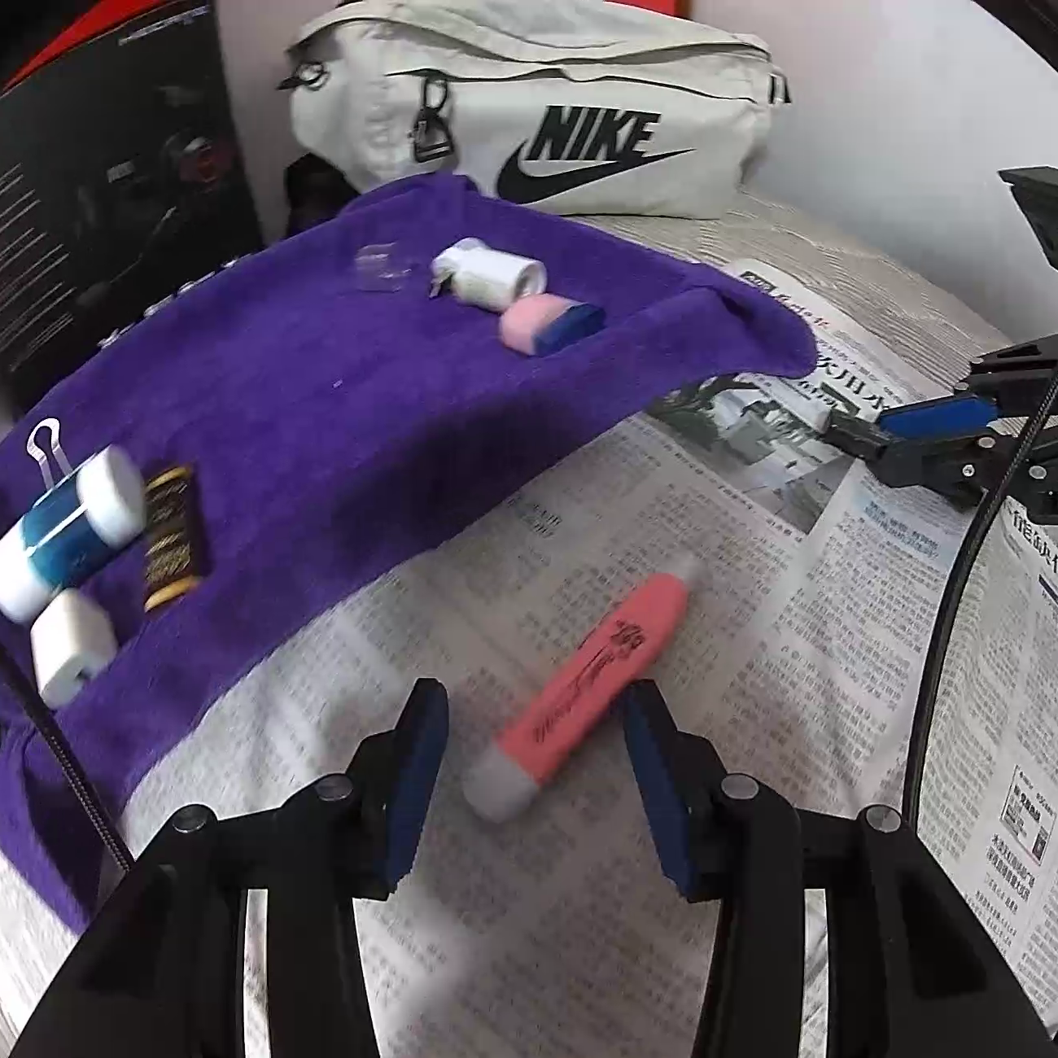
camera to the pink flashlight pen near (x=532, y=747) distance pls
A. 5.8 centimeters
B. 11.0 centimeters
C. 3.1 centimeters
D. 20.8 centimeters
B.
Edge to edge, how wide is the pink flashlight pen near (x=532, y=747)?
1.5 centimeters
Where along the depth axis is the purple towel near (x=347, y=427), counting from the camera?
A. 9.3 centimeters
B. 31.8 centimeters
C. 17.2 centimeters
C.
